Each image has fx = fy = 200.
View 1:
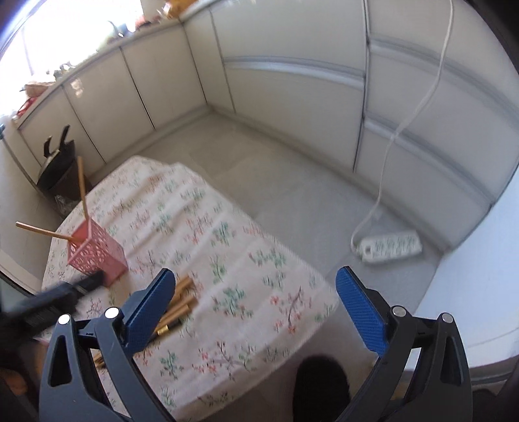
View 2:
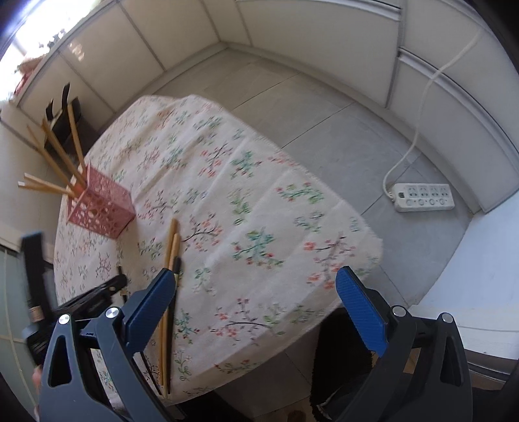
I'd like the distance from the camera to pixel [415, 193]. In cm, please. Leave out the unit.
39.2
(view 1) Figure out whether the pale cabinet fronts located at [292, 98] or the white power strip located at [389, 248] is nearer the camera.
white power strip
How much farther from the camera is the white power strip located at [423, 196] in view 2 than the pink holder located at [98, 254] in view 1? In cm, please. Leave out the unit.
14.1
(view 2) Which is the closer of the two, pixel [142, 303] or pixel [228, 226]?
pixel [142, 303]
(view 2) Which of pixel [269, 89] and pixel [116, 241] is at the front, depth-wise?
pixel [116, 241]
